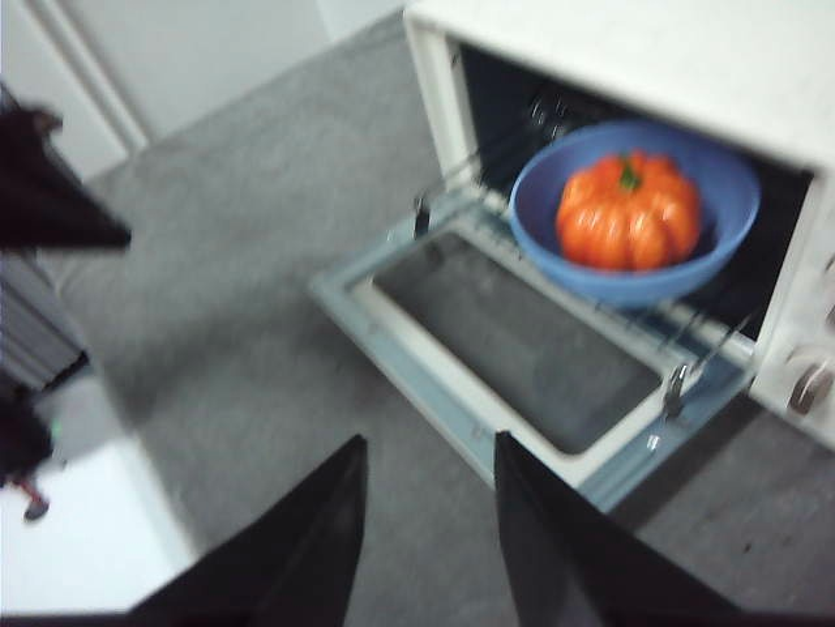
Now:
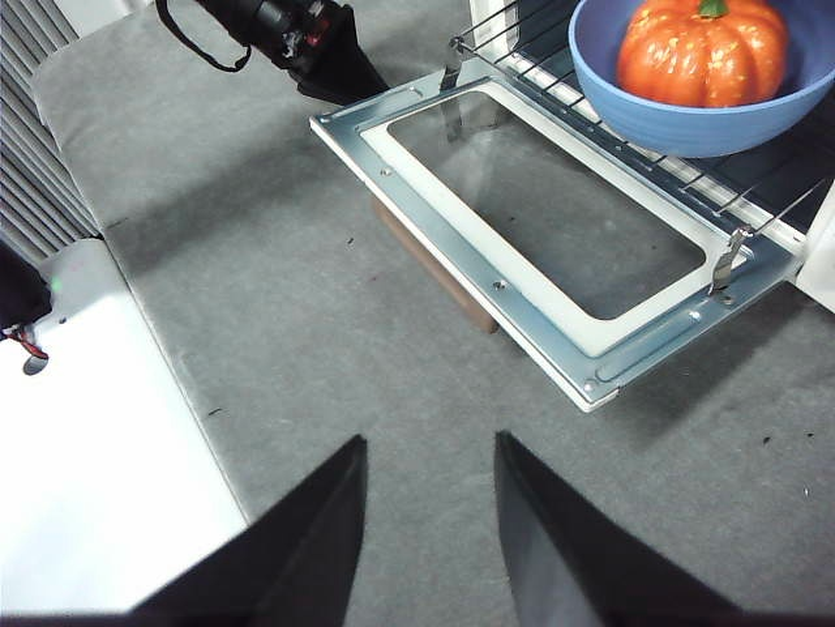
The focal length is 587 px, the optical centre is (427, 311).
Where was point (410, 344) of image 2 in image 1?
[400, 469]
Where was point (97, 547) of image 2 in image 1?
out of view
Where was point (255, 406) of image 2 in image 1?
hidden
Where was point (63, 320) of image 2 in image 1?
[63, 461]
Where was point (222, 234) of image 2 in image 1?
[215, 369]
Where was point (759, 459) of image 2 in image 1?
[744, 568]
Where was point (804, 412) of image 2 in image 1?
[776, 516]
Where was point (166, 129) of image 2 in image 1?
[160, 269]
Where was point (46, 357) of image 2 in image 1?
[46, 502]
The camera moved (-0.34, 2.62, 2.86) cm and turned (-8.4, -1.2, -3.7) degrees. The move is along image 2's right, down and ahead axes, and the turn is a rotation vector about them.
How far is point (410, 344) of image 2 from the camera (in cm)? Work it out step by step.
Same point in image 1: (400, 469)
Lens distortion: small
Corrected for the turn = (400, 469) rotated by (8.4, 1.2, 3.7) degrees = (406, 378)
Disparity in y = 378 − 344 = 34 px
Pixels from centre = 378 − 311 = 67 px
Depth = (focal length × move down − pixels from centre × move ahead) / disparity = (587 × 2.62 − 67 × 2.86) / 34 = (1537.94 − 191.62) / 34 = 1346.32 / 34 = 39.6 cm
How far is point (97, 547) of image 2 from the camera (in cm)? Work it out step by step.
Same point in image 1: out of view, so can't triangulate
Depth ≈ 35.2 cm
